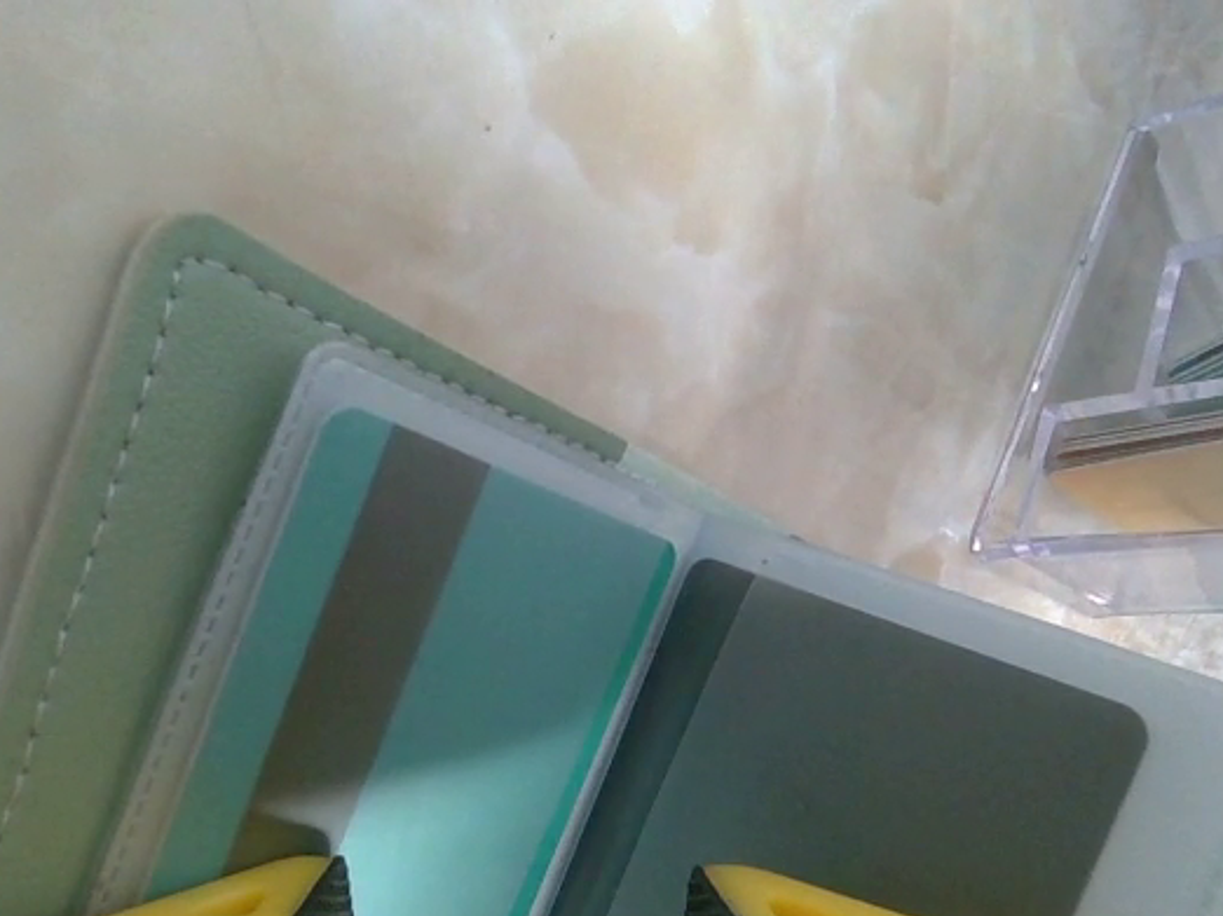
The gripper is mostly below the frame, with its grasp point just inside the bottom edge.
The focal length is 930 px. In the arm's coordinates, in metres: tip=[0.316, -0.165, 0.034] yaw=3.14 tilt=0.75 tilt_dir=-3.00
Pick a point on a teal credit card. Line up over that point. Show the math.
Teal credit card: at (481, 680)
Where the gripper would land: (439, 845)
Error right in the picture ≈ 0.006 m
Error up in the picture ≈ 0.019 m
Picture right, in the arm's axes = (cos(yaw), sin(yaw)) = (cos(3.14), sin(3.14)) = (-1.000, 0.002)
Picture up, in the arm's axes = (-sin(yaw), cos(yaw)) = (-0.002, -1.000)
Move = error right × picture right + error up × picture up = 0.006 × (-1.000, 0.002) + 0.019 × (-0.002, -1.000) = (-0.006, -0.019) m
Goal = tip + move = (0.316, -0.165) + (-0.006, -0.019) = (0.310, -0.184) m
Length of the move = √((-0.006)² + (-0.019)²) = 0.01992 m
Lined up before moving (within 0.02 m)? 0.01992 < 0.02, so yes
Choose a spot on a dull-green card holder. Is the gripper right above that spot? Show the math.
Dull-green card holder: at (130, 539)
Where the gripper would land: (439, 845)
Error right in the picture ≈ -0.026 m
Error up in the picture ≈ 0.040 m
Picture right, in the arm's axes = (cos(yaw), sin(yaw)) = (cos(3.14), sin(3.14)) = (-1.000, 0.002)
Picture up, in the arm's axes = (-sin(yaw), cos(yaw)) = (-0.002, -1.000)
Move = error right × picture right + error up × picture up = -0.026 × (-1.000, 0.002) + 0.040 × (-0.002, -1.000) = (0.026, -0.040) m
Goal = tip + move = (0.316, -0.165) + (0.026, -0.040) = (0.342, -0.205) m
Length of the move = √(0.026² + (-0.040)²) = 0.048 m
Lined up (within 0.02 m)? 0.048 ≥ 0.02, so no
